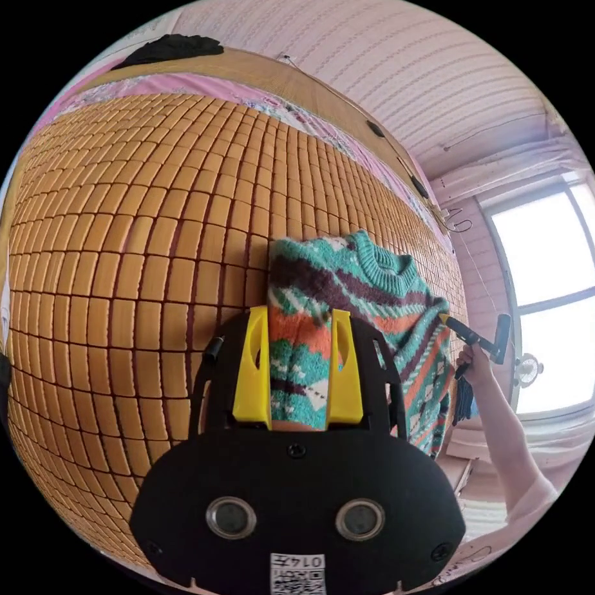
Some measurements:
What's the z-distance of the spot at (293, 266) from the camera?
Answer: Around 0.166 metres
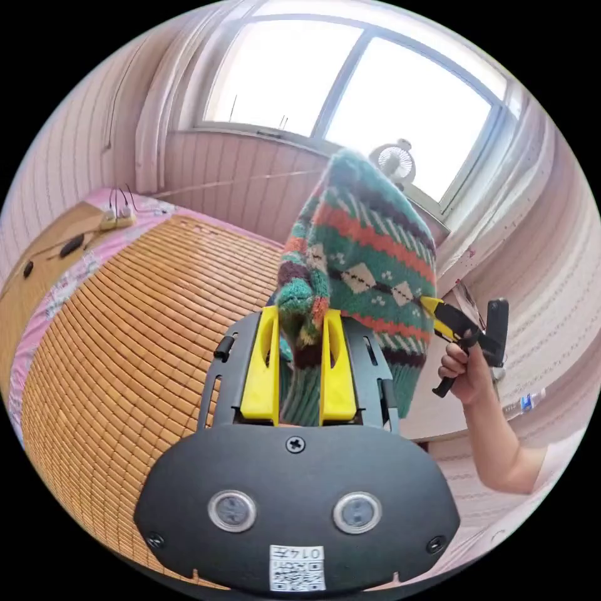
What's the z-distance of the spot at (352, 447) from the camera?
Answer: Around 0.044 metres
